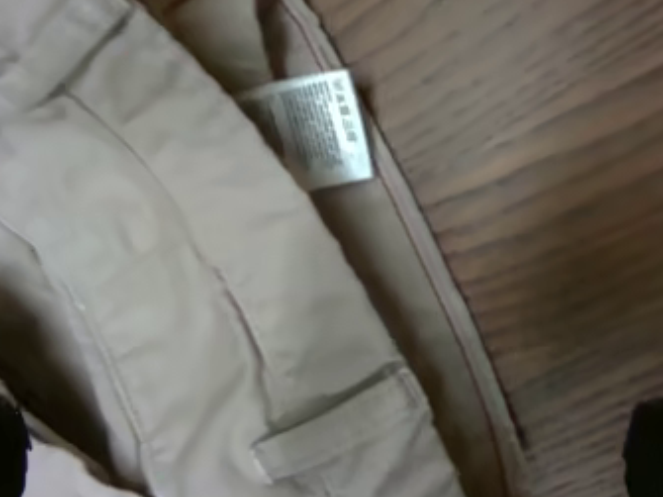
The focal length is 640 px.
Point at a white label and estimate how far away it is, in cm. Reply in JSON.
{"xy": [301, 109], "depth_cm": 22.2}
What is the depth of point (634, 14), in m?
0.193
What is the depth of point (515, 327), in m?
0.210
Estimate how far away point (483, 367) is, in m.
0.214
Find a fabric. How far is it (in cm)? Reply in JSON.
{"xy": [34, 96], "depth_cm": 21.0}
